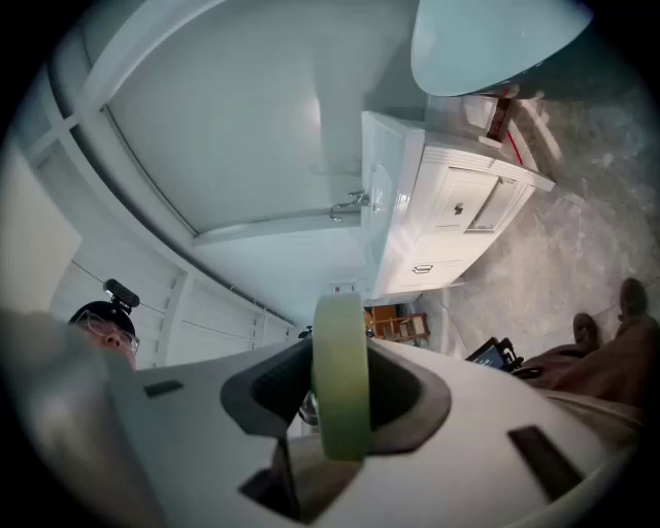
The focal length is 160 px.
What distance separates pixel <430, 348> from the camera?
Somewhere near 1.56 m.
I need to know which of pixel <435, 327> and pixel <327, 118> is farther from the camera.
Pixel <435, 327> is more distant.
What's the length of the vector from pixel <400, 309> to pixel <440, 319>?
That's roughly 1.08 m.
Depth to pixel <440, 319>, please.
Around 1.40 m.
distance from camera to pixel <338, 304>?
Roughly 0.10 m.
From the camera, how far is pixel <400, 309>?
It's roughly 2.46 m from the lens.
Say the depth of pixel <376, 195>.
Depth: 0.83 m.
